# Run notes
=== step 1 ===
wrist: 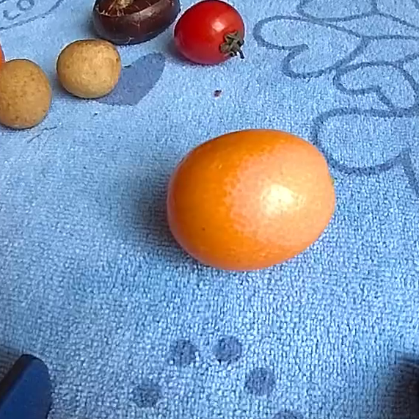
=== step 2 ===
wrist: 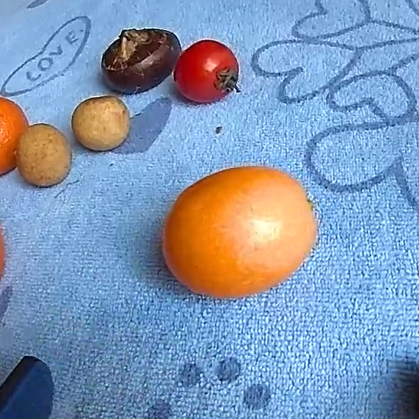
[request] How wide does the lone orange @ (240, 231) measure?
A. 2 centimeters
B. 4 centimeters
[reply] B
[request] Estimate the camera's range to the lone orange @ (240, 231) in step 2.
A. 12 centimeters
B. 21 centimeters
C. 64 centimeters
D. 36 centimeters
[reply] A
